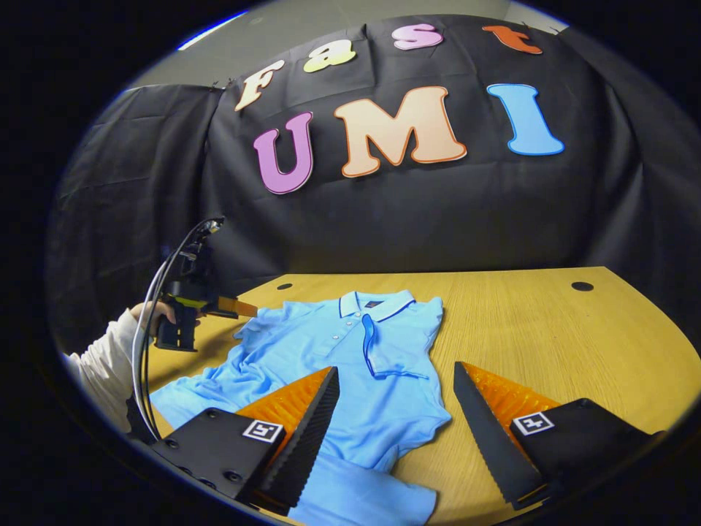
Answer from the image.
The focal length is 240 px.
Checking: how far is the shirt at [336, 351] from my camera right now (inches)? 13.7 inches
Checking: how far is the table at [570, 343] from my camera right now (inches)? 8.0 inches
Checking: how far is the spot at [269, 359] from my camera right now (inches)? 13.4 inches
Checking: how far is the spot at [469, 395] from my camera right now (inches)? 3.8 inches
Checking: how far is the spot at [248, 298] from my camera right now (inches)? 26.9 inches
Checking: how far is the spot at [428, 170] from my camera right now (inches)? 22.5 inches
